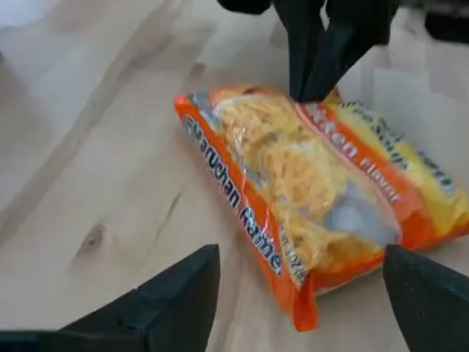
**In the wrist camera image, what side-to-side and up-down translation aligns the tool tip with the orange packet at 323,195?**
Right 12 mm, then up 4 mm.

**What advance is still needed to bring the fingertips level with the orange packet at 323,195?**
48 mm.

